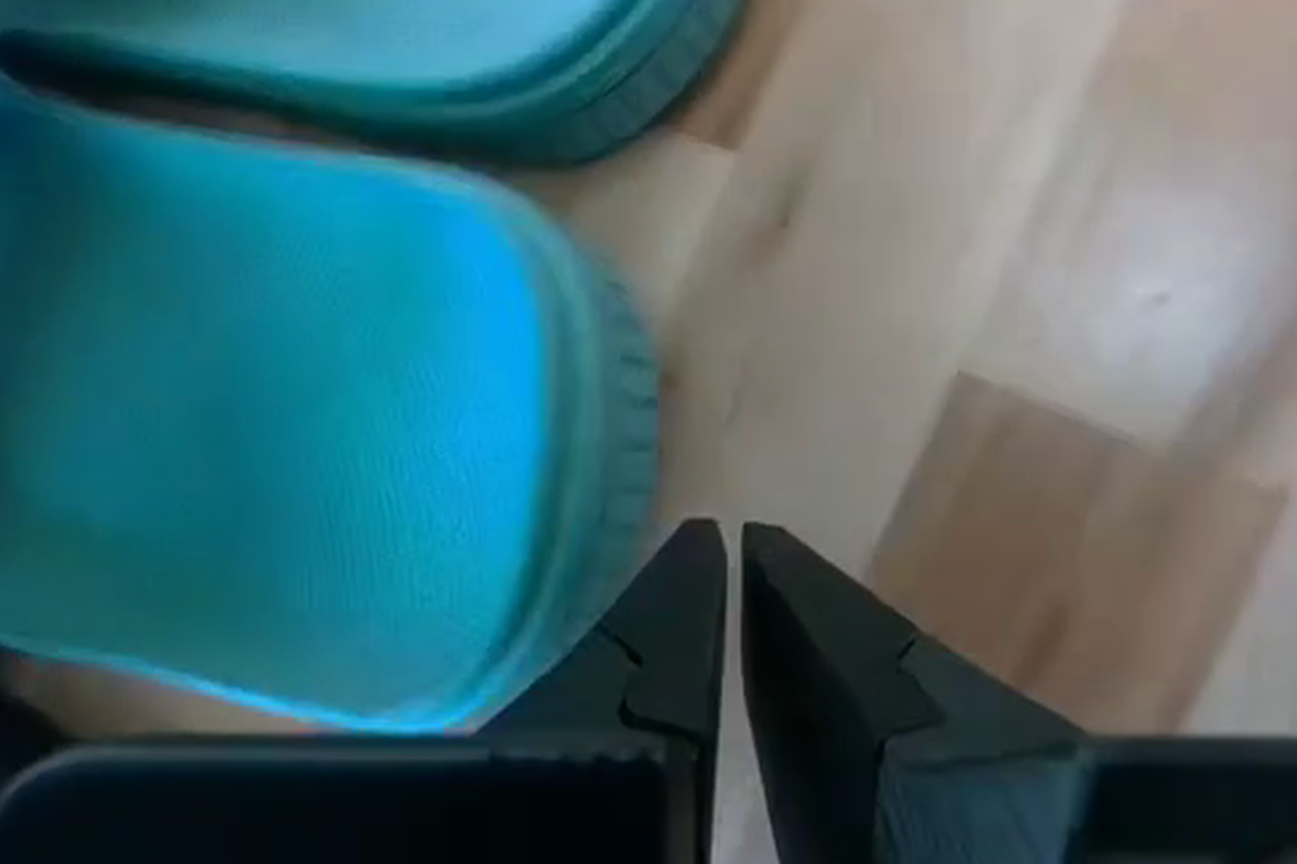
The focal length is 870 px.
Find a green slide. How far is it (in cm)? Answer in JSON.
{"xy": [233, 389], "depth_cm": 14.7}
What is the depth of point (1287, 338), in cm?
12.0
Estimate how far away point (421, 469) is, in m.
0.136
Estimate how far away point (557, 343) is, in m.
0.131
